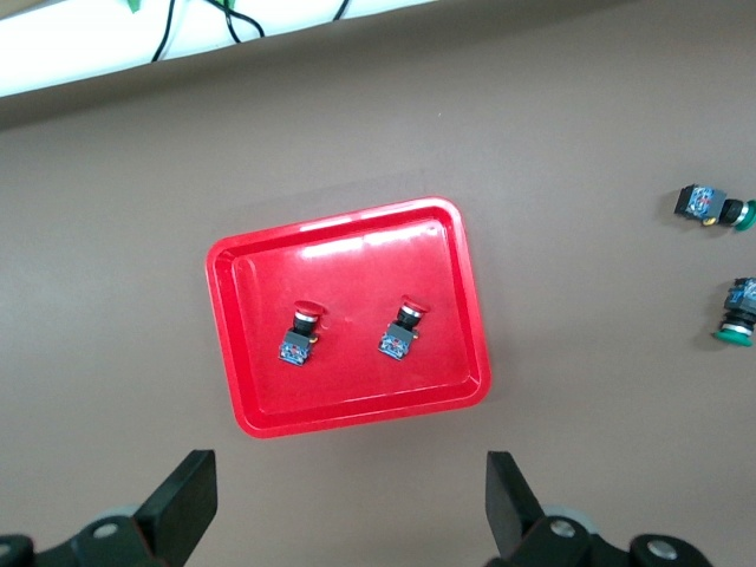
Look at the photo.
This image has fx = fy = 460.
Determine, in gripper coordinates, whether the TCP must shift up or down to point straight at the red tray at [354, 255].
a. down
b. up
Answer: b
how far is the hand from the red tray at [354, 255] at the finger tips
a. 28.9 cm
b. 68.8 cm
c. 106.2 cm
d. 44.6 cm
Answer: d
